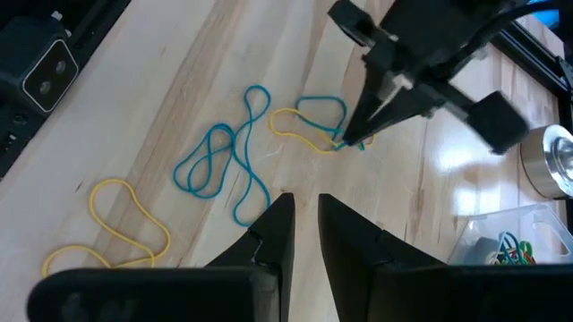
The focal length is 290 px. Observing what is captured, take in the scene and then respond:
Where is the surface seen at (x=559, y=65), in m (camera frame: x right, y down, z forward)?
(0.569, -0.194, 0.600)

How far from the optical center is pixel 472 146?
43.8cm

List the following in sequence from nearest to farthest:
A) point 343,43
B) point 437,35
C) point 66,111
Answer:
point 437,35 → point 66,111 → point 343,43

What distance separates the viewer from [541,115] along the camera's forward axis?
1.821ft

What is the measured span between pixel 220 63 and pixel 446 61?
7.89 inches

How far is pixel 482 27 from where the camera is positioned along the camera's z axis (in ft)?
0.658

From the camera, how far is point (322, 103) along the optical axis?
33.3cm

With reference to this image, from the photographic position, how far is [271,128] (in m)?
0.297

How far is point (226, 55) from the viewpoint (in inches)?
11.61

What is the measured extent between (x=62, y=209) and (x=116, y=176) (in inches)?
1.63

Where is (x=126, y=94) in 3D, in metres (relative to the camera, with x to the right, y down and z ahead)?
(-0.134, -0.055, 0.245)

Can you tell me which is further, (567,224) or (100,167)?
(567,224)

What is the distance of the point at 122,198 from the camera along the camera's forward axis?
0.226 meters

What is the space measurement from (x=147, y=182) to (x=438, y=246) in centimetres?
33.8

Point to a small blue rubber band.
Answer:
[320, 114]

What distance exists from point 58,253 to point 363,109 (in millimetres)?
263

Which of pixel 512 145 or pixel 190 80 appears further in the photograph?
pixel 190 80

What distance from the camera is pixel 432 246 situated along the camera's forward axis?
355mm
